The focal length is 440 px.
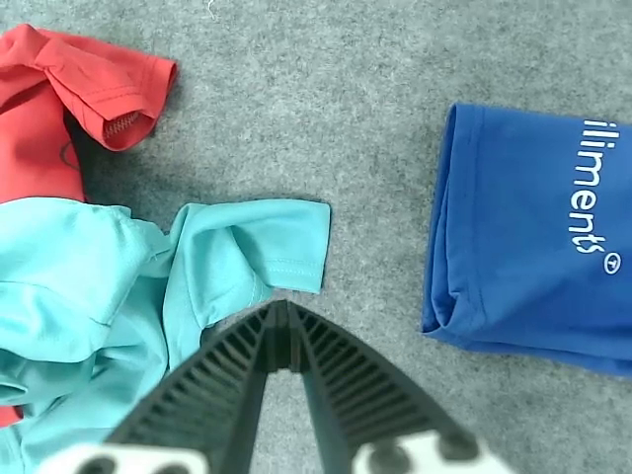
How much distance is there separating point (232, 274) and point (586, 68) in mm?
254

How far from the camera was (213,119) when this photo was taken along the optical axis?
0.950 ft

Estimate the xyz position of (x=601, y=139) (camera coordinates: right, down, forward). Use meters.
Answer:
(0.170, -0.058, 0.264)

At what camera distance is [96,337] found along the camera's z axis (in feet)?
0.67

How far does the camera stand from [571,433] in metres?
0.27

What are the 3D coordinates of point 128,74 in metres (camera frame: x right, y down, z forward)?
(-0.114, -0.100, 0.275)

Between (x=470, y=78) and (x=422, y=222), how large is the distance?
0.319 ft

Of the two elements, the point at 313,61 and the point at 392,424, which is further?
the point at 313,61

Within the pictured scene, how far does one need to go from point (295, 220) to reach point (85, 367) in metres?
0.15

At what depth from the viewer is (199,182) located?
0.944 ft

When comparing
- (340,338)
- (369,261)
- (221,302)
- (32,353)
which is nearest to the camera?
(340,338)

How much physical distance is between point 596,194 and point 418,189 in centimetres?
10.3

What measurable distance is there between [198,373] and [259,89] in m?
0.23

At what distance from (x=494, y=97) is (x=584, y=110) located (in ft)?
0.18

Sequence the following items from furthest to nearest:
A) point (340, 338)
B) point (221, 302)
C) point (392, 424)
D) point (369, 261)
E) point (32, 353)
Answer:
point (369, 261), point (221, 302), point (32, 353), point (340, 338), point (392, 424)

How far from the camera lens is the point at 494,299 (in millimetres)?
244

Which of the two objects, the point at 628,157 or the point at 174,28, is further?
the point at 174,28

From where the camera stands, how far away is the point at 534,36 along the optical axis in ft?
0.93

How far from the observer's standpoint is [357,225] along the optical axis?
28.2 centimetres

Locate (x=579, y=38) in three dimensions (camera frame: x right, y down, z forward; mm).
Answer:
(168, -127, 282)

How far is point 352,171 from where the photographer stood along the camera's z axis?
11.15 inches

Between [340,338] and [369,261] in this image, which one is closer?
[340,338]

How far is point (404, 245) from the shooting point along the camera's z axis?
0.918 feet
